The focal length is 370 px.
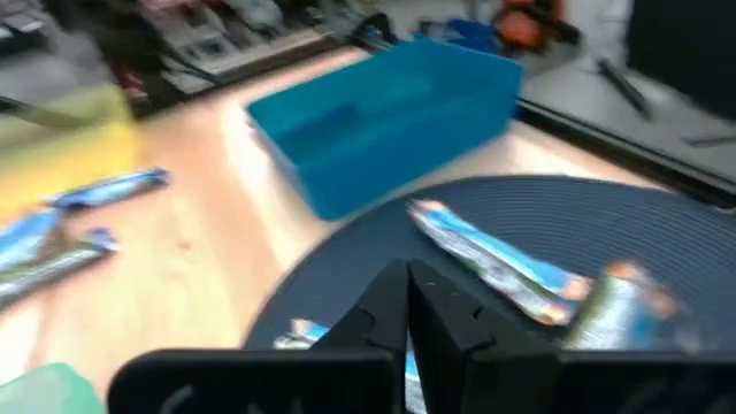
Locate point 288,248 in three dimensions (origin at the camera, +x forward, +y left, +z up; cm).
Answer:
(32.1, 7.2, -3.5)

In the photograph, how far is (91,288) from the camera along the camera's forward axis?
1.084 feet

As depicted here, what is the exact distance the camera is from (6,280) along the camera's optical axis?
0.330 m

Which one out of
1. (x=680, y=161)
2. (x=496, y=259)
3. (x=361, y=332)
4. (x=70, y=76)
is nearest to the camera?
(x=361, y=332)

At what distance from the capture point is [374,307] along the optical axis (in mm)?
74

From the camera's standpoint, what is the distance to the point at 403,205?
0.333 meters

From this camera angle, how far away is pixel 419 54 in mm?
498

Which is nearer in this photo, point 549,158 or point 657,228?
point 657,228

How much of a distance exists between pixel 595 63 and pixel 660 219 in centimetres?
254.6

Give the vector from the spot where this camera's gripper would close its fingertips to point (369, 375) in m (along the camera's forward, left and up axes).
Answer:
(-0.074, 0.011, 0.003)

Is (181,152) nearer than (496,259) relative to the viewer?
No

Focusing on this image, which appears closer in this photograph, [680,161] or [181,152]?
[680,161]

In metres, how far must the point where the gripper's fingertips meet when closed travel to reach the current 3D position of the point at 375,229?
0.207

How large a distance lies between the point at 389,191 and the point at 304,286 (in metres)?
0.124

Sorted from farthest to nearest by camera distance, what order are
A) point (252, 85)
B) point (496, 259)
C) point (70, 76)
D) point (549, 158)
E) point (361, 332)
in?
point (70, 76) → point (252, 85) → point (549, 158) → point (496, 259) → point (361, 332)

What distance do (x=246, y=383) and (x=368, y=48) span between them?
0.754m

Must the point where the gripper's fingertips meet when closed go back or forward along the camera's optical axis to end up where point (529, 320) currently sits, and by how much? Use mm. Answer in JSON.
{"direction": "forward", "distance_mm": 119}

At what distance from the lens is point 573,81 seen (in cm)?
220.7

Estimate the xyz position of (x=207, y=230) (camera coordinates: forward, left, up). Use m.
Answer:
(0.363, 0.161, -0.022)

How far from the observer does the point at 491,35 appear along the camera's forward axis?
99.21 inches

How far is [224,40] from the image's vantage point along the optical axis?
6.941ft

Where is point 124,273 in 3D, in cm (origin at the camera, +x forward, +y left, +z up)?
(33.7, 22.6, -5.9)

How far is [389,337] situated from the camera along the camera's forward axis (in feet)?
0.203

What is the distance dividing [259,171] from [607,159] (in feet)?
1.169

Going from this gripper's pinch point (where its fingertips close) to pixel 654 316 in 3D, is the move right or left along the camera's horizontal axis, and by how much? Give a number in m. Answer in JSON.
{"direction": "right", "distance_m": 0.155}

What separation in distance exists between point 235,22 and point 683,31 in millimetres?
2343

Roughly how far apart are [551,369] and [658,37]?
257.7cm
